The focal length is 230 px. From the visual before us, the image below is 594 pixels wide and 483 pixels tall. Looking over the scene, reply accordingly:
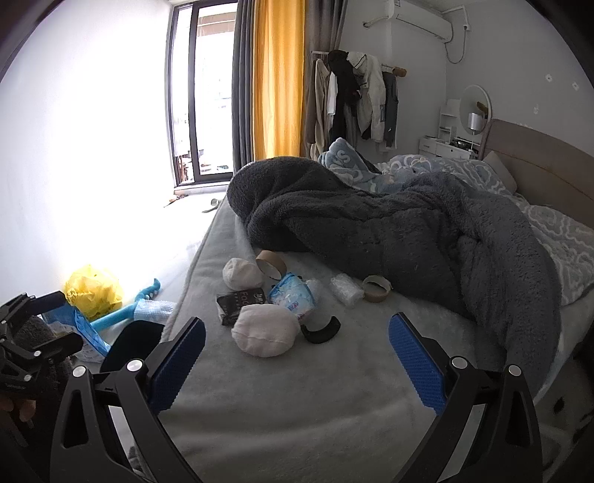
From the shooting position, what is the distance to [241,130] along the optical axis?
1753 mm

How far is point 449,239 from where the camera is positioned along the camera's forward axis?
1.230 ft

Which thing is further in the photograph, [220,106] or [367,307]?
[220,106]

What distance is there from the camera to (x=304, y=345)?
0.27 m

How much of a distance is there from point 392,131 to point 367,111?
0.28 meters

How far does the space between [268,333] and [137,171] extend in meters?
1.83

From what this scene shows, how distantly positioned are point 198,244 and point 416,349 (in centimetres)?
143.1

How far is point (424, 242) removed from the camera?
359 mm

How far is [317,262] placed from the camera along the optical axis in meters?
0.46

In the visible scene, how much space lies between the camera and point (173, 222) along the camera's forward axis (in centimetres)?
160.7

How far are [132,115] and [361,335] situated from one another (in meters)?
1.97

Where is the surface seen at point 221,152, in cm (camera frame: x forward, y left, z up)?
(217.7, 80.0, 103.3)

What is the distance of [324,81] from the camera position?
1.44 metres

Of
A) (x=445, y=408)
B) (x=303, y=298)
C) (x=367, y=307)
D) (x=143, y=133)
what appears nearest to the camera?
(x=445, y=408)

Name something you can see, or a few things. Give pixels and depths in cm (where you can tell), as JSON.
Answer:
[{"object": "black packet", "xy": [238, 303]}, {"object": "blue-white wrapper", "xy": [293, 296], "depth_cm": 30.4}, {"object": "grey bed", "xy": [297, 401], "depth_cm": 20.4}, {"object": "dark fluffy blanket", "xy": [390, 227], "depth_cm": 41.2}]

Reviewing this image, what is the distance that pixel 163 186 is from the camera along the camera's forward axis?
6.309ft

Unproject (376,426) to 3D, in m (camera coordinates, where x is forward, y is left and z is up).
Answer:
(0.174, -0.083, -0.184)

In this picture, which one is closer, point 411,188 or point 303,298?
point 303,298
